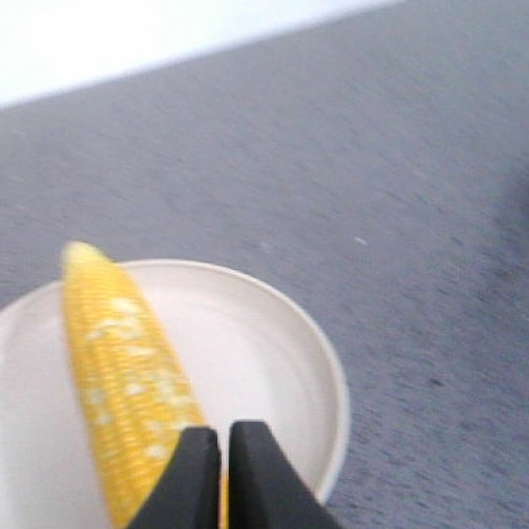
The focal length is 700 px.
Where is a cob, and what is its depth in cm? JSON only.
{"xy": [137, 401], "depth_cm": 28.4}
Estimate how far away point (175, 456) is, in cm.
10.7
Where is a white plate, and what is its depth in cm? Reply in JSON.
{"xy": [3, 495], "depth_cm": 31.7}
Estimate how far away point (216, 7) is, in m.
0.610
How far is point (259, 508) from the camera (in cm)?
9.0
